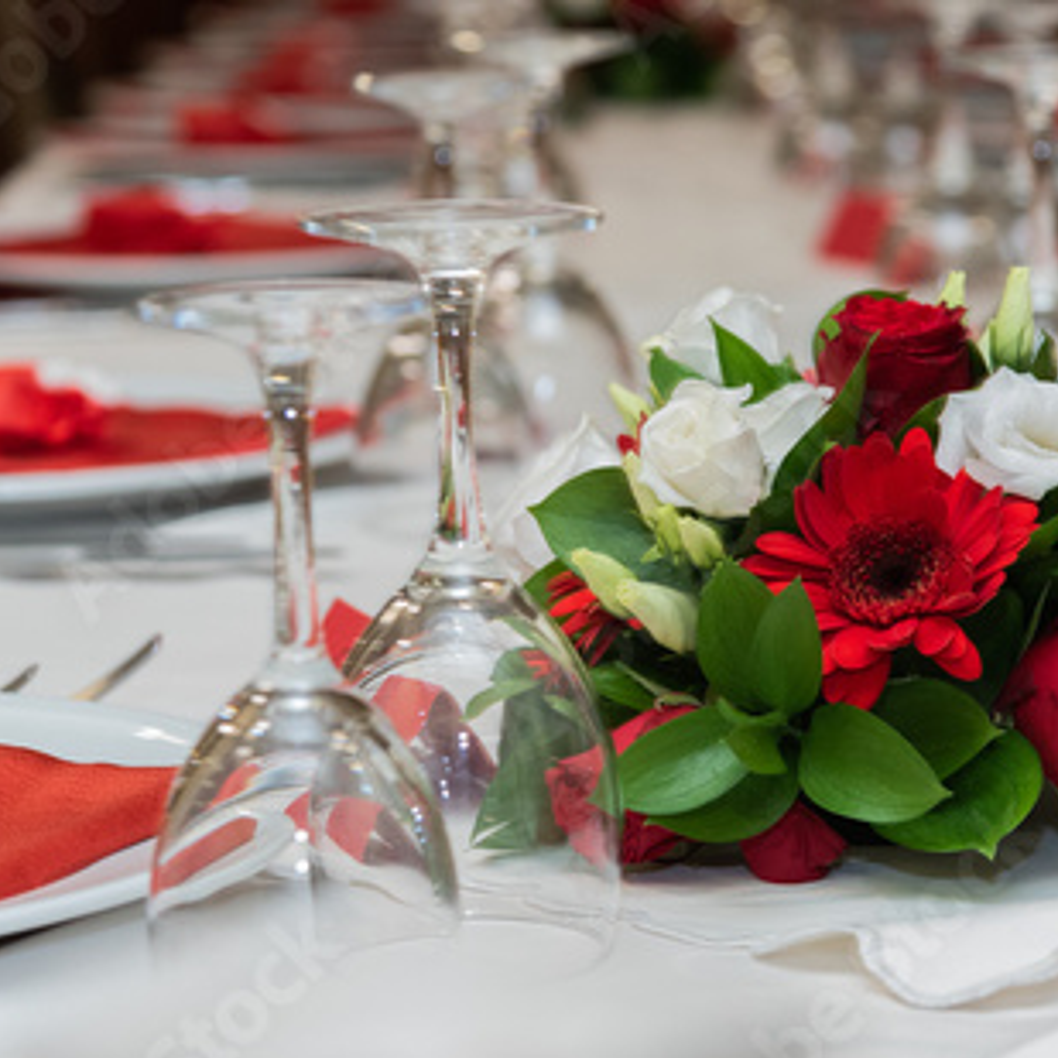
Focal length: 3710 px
> quick q: the spot at <785, 470> farther from cam than the wine glass stem at <292, 511>?
[a] No
[b] Yes
[b]
> How far into the scene is the flower bouquet at <861, 580>, counting from the camera?
[a] 172 mm
[b] 322 mm
[c] 603 mm
[d] 1130 mm
[d]
> Camera-to-upside-down wine glass at <491, 638> range?
[a] 2143 mm
[b] 1068 mm
[b]
> I want to know how far the red gerbera daisy is from the camera.
[a] 2217 mm
[b] 4337 mm
[c] 1133 mm
[d] 8484 mm
[c]
> At what distance from the camera does the spot at <378, 977> appear?
[a] 1011 mm
[b] 236 mm
[c] 489 mm
[d] 2092 mm
[a]
> Taking depth into account, what's the distance between the red gerbera daisy at <895, 559> and the wine glass stem at <292, 511>?
[a] 489 mm
[b] 2159 mm
[c] 233 mm
[d] 1027 mm
[c]
